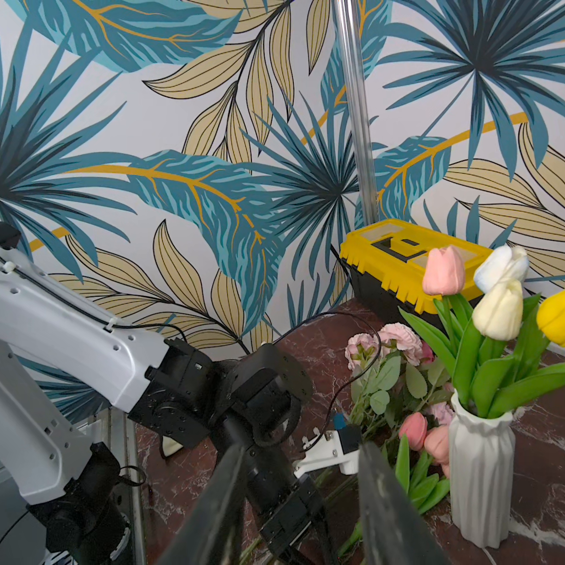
### How far is the white vase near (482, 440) in front of your fingers, counting only the direction they point?
(1) 0.10 m
(2) 0.15 m
2

### Under 0.09 m from my fingertips to the coral-pink fabric tulip near (444, 273)?
(1) No
(2) Yes
1

### Sideways move to line up with the white vase, please.
(1) right: 0.17 m
(2) left: 0.17 m
1

